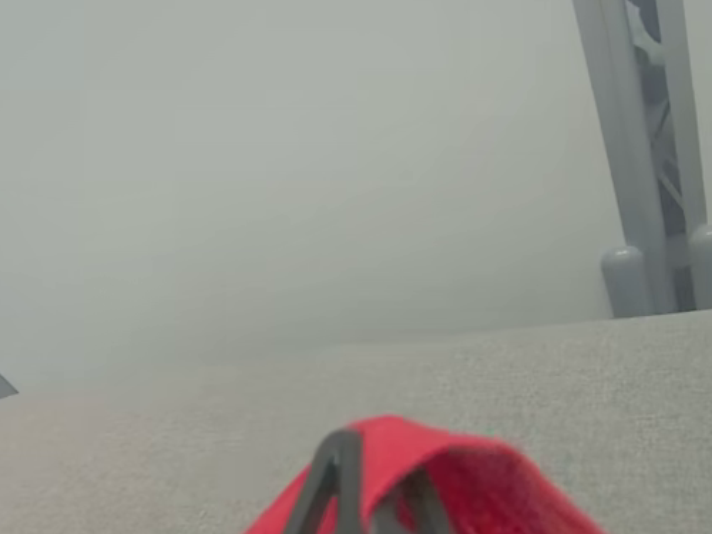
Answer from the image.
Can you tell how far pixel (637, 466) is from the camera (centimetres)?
30.1 centimetres
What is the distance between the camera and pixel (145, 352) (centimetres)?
95.5 centimetres
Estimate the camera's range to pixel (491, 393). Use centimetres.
38.5 centimetres
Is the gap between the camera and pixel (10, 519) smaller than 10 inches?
nope
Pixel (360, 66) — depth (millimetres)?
639 millimetres
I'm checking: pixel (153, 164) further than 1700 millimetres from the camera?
nope
